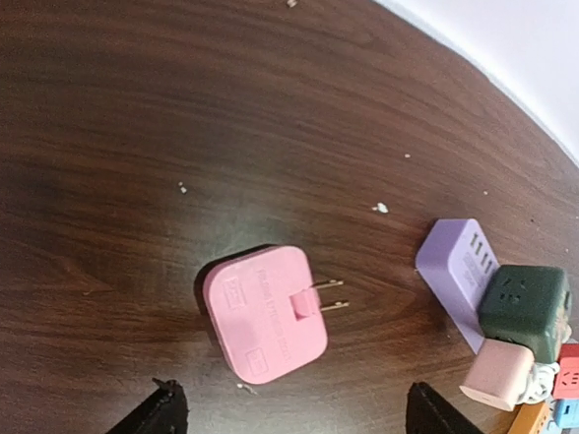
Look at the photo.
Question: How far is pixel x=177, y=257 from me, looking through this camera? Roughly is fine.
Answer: Its depth is about 157 millimeters.

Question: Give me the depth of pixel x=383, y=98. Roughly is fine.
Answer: It's about 223 millimeters away.

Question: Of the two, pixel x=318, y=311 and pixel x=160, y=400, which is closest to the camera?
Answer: Pixel x=160, y=400 sits closer.

